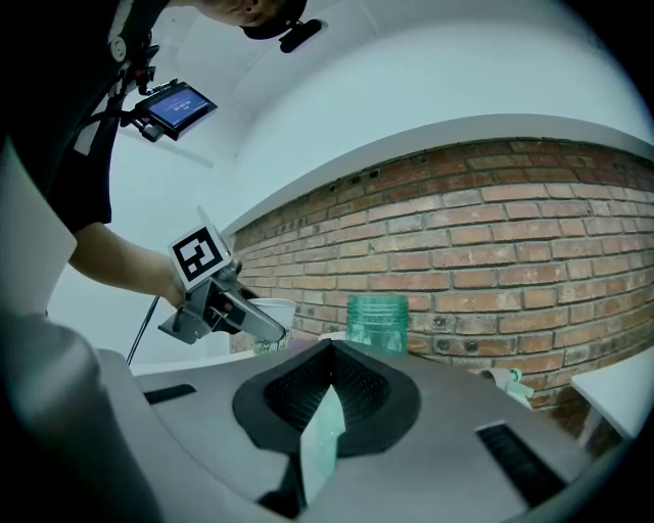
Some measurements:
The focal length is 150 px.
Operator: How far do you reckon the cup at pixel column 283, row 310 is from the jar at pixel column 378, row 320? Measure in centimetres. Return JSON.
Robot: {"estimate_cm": 12.8}
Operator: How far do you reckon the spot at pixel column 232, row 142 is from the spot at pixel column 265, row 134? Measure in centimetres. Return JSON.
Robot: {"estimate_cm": 71.2}
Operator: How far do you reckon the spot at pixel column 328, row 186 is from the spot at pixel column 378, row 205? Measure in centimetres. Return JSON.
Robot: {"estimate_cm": 27.5}
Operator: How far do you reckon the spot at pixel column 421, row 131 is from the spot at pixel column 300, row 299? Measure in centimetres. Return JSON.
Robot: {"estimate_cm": 72.1}
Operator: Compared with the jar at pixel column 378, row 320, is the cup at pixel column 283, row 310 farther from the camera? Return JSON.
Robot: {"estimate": true}
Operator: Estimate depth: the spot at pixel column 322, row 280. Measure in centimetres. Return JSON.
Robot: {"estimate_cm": 58.5}
